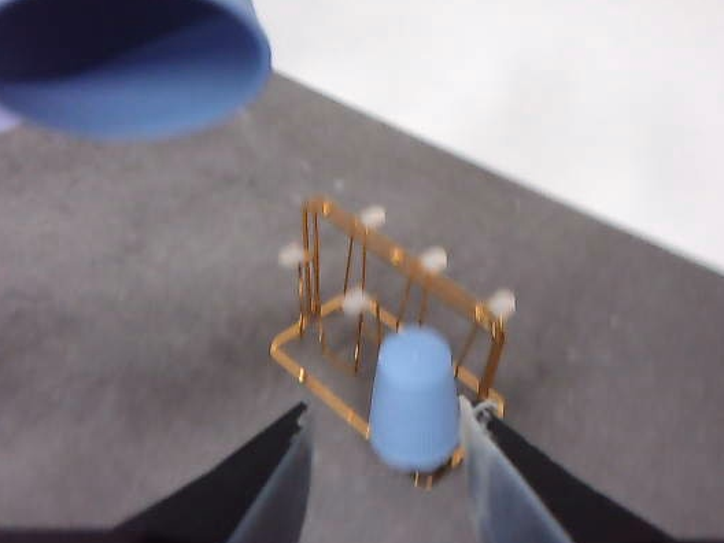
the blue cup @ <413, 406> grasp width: 7 cm.
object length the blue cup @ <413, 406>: 12 cm.
